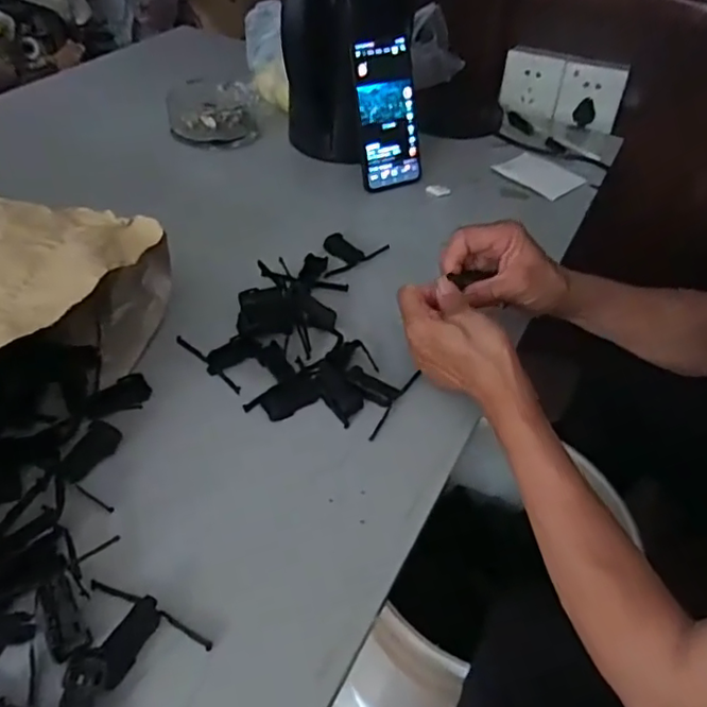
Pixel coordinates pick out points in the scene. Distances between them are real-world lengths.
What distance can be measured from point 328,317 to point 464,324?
148 millimetres

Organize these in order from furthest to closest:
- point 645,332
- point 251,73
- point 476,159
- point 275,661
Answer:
1. point 251,73
2. point 476,159
3. point 645,332
4. point 275,661

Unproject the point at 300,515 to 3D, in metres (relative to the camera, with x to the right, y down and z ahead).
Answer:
(-0.036, 0.110, 0.428)

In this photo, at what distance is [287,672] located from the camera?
0.35 meters

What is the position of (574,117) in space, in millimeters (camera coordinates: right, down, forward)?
(335, -357, 953)

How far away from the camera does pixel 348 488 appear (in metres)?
0.45

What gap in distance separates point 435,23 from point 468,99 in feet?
0.43

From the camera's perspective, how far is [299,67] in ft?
2.27

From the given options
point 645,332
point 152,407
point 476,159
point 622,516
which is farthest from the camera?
point 476,159

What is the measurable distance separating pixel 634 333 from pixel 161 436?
435mm

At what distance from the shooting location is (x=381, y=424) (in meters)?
0.49

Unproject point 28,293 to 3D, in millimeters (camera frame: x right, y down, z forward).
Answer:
(-220, -41, 426)

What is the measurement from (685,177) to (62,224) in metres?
0.90

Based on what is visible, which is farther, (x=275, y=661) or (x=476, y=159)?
(x=476, y=159)

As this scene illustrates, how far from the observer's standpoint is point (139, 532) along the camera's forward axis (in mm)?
414

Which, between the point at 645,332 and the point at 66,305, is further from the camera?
the point at 645,332

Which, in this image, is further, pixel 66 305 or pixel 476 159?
pixel 476 159

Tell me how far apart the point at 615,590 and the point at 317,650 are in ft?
0.61

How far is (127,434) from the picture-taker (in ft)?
1.52

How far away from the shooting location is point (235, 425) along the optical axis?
478mm

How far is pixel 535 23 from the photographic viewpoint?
948 millimetres

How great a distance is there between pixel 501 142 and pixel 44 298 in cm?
65.0

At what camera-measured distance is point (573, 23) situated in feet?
3.04
